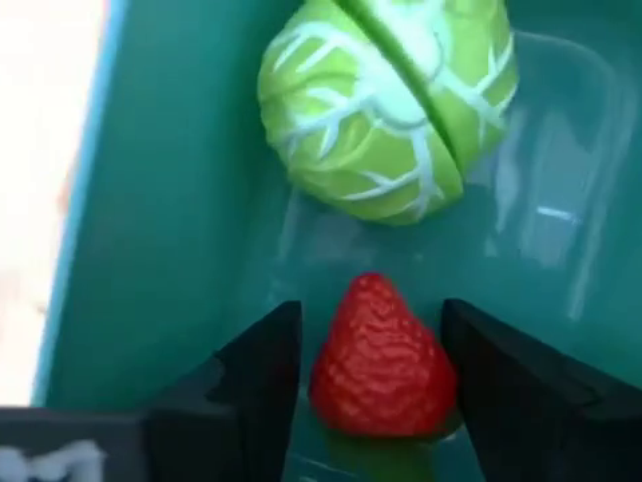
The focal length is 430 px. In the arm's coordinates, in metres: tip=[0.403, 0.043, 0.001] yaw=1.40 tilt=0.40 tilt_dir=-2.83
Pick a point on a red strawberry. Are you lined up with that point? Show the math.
Red strawberry: pixel (383, 380)
Going straight down, the gripper lands at: (371, 316)
Error right in the image ≈ 0.005 m
Error up in the image ≈ -0.009 m
Image right, in the arm's axes = (cos(yaw), sin(yaw)) = (cos(1.40), sin(1.40)) = (0.170, 0.985)
Image up, in the arm's axes = (-sin(yaw), cos(yaw)) = (-0.985, 0.170)
Move = error right × image right + error up × image up = 0.005 × (0.170, 0.985) + (-0.009) × (-0.985, 0.170) = (0.010, 0.003) m
New position = tip + move = (0.403, 0.043) + (0.010, 0.003) = (0.413, 0.046) m
Length of the move = √(0.010² + 0.003²) = 0.010 m
Lined up (within 0.02 m)? 0.010 < 0.02, so yes
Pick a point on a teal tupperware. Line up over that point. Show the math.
Teal tupperware: pixel (590, 241)
Going straight down, the gripper lands at: (371, 316)
Error right in the image ≈ 0.053 m
Error up in the image ≈ 0.019 m
Image right, in the arm's axes = (cos(yaw), sin(yaw)) = (cos(1.40), sin(1.40)) = (0.170, 0.985)
Image up, in the arm's axes = (-sin(yaw), cos(yaw)) = (-0.985, 0.170)
Move = error right × image right + error up × image up = 0.053 × (0.170, 0.985) + 0.019 × (-0.985, 0.170) = (-0.010, 0.055) m
New position = tip + move = (0.403, 0.043) + (-0.010, 0.055) = (0.393, 0.098) m
Length of the move = √((-0.010)² + 0.055²) = 0.056 m
Already lined up (within 0.02 m)? 0.056 ≥ 0.02, so no
